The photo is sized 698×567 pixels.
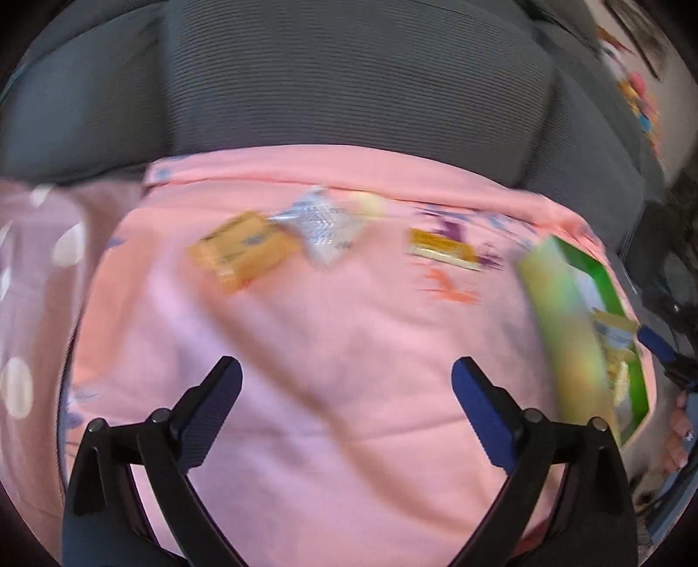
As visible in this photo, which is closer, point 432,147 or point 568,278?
point 568,278

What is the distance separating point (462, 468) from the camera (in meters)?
0.167

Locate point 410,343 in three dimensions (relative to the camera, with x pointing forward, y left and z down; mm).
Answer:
(230, -54, 51)

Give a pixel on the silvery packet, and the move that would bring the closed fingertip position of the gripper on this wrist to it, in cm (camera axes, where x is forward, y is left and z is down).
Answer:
(323,225), offset (11.7, 2.4, -9.2)

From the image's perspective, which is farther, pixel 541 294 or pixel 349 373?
pixel 541 294

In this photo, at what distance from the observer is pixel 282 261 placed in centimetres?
25.6

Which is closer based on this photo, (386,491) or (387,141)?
(386,491)

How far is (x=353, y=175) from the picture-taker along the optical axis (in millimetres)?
331

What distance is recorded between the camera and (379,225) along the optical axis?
313 mm

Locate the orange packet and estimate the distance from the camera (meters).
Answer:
(244, 251), 0.223 meters

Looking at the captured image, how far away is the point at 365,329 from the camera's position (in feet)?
0.755

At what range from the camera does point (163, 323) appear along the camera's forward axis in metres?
0.191

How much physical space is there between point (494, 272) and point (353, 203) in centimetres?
20.2

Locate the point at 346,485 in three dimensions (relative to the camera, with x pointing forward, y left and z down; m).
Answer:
(0.149, 0.002, 0.139)

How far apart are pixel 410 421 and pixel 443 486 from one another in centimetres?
6.5

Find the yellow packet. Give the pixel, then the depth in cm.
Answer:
(445,247), 30.0 cm

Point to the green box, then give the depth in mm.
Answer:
(567, 305), 225 mm

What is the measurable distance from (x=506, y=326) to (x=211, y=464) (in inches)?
12.17

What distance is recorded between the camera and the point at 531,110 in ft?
1.044

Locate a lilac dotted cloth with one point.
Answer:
[35,262]

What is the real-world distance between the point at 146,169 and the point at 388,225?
15.15 inches

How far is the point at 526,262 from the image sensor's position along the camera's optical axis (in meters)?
0.298
